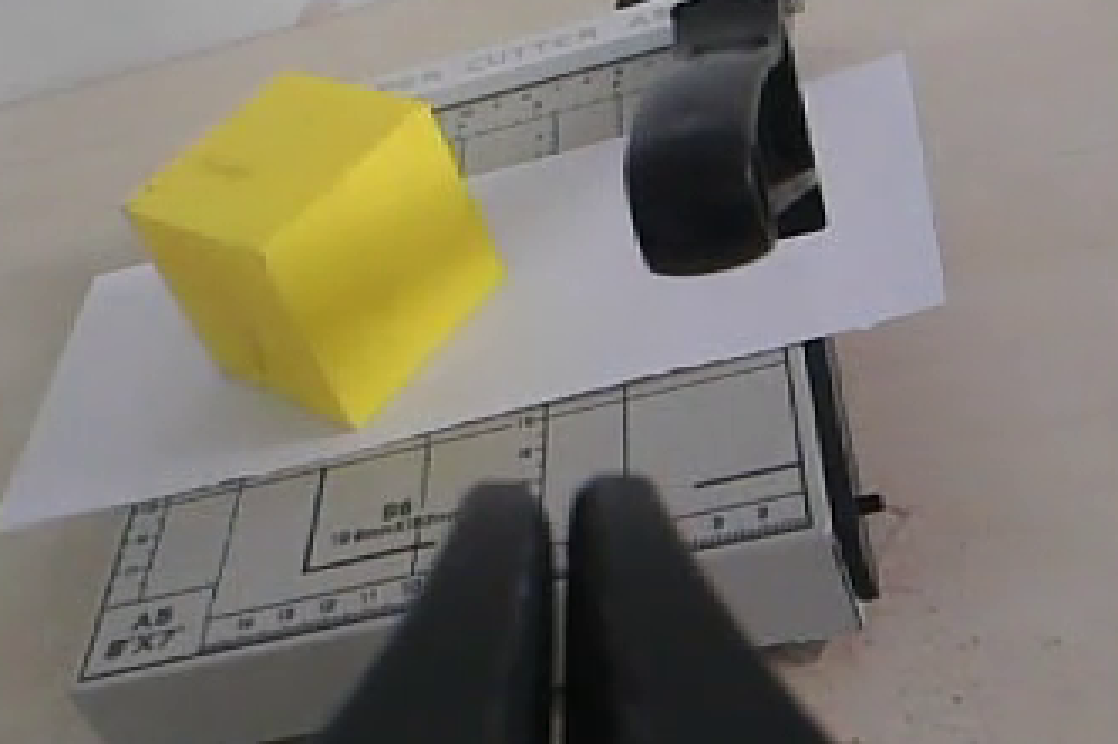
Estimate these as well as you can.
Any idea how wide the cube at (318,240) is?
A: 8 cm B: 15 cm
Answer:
A
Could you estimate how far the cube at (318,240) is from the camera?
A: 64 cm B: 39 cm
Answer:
B
